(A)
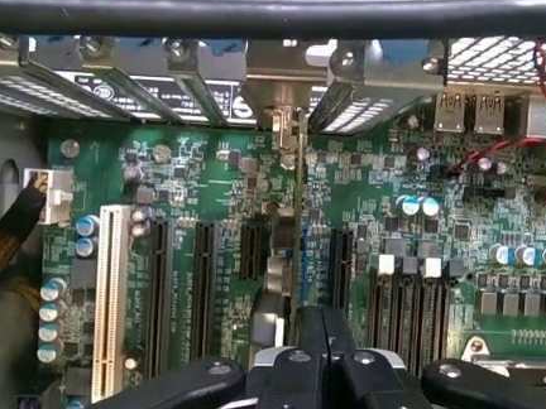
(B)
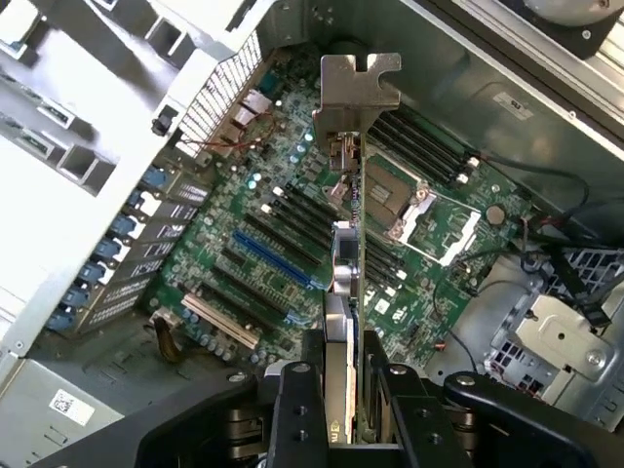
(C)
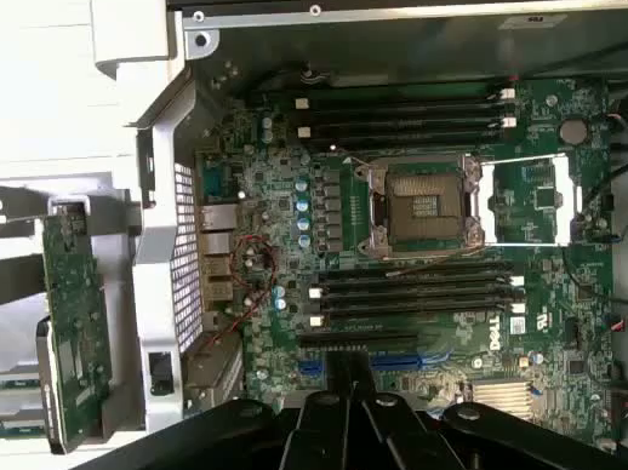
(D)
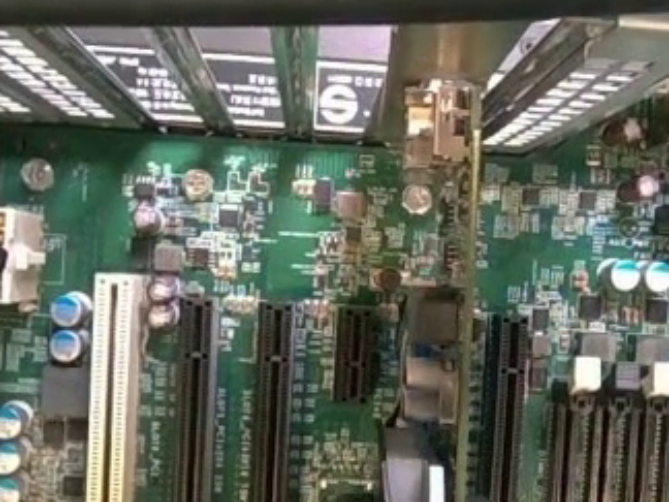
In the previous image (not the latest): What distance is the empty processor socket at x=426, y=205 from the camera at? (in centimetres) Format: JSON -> {"answer_cm": 35.4}
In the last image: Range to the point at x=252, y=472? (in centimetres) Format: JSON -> {"answer_cm": 21.3}
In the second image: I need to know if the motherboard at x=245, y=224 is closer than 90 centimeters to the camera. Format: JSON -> {"answer": true}
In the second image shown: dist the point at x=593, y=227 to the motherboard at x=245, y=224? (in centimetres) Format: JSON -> {"answer_cm": 35.0}
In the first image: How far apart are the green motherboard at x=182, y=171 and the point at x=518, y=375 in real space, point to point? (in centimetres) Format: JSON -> {"answer_cm": 18.3}
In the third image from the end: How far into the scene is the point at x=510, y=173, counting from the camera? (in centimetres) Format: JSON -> {"answer_cm": 38.5}
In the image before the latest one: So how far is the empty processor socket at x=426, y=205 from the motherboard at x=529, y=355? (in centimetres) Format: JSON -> {"answer_cm": 14.0}
